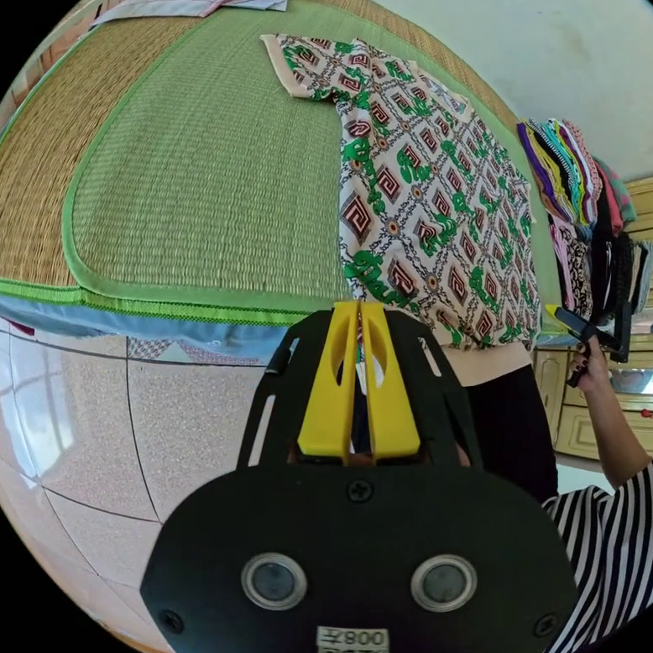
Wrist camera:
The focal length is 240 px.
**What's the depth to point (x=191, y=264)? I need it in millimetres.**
221 millimetres

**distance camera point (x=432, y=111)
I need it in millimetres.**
389 millimetres

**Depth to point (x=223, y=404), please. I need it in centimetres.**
95.6 centimetres

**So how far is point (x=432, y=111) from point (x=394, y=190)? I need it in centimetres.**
35.4 centimetres

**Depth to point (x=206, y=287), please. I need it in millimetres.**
228 millimetres

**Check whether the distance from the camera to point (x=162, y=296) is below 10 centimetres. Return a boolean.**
false

